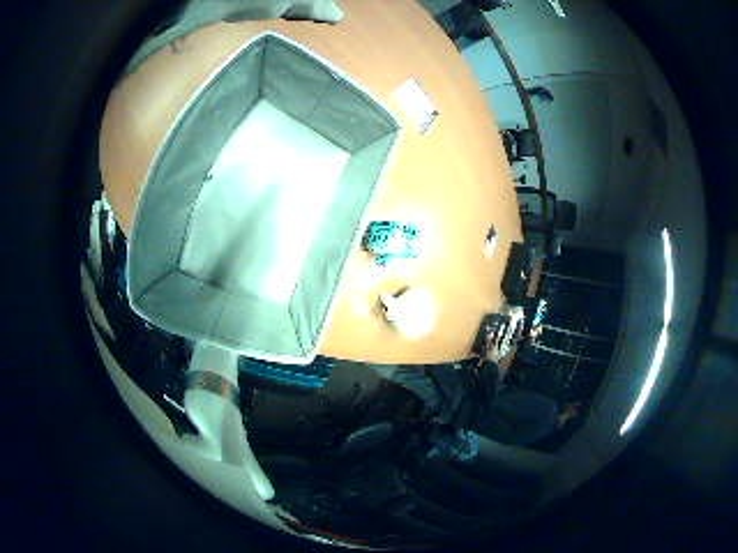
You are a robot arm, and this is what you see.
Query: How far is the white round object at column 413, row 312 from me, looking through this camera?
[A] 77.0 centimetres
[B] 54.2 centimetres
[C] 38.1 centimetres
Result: [C]
